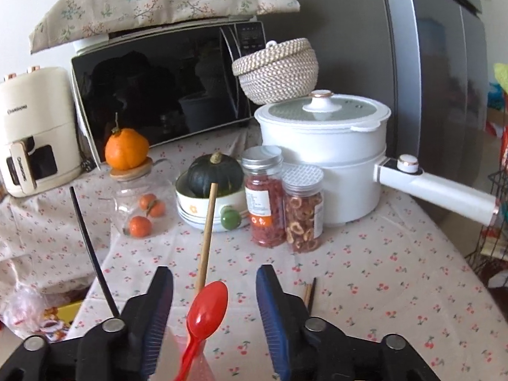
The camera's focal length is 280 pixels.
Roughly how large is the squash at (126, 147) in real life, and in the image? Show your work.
True size ≈ 7.5 cm
Endpoints: (116, 169), (135, 131)
Size in the image = √((135 - 116)² + (169 - 131)²) = 42 px
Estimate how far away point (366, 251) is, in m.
0.37
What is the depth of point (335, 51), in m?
0.60
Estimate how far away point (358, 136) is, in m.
0.34
